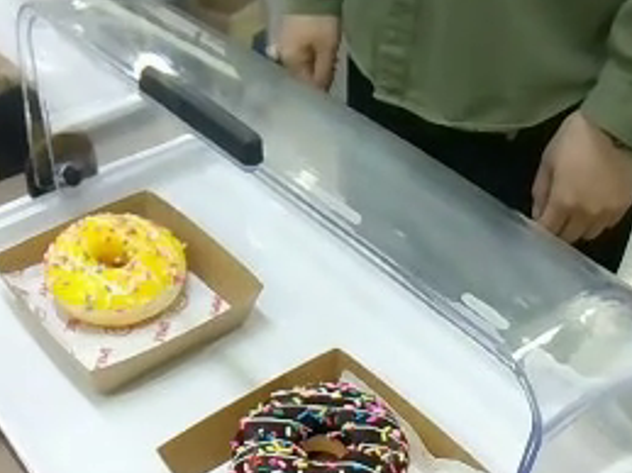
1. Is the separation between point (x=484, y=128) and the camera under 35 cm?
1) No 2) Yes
1
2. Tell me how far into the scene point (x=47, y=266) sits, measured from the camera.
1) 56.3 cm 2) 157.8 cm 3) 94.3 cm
1
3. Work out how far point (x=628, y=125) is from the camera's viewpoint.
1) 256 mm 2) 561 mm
2
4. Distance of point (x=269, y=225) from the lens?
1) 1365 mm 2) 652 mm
2
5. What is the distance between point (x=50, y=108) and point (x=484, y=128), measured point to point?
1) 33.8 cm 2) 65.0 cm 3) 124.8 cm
1
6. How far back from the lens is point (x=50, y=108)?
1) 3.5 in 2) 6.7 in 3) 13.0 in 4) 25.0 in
4
